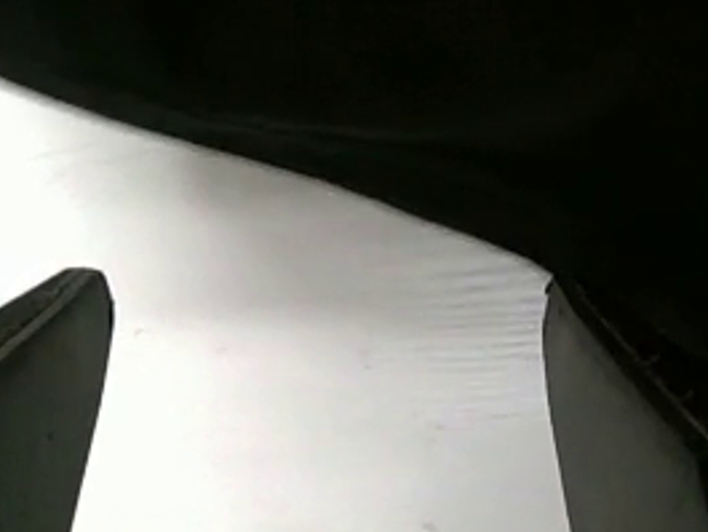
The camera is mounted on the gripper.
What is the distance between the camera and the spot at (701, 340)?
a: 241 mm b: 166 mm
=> b
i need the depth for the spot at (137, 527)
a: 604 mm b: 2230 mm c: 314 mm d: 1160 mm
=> c
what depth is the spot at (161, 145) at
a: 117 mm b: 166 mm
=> b
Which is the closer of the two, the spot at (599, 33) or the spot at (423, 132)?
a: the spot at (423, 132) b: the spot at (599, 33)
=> b
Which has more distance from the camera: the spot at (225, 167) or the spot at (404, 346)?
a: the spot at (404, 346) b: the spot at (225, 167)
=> a
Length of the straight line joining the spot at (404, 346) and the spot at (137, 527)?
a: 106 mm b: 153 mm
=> b
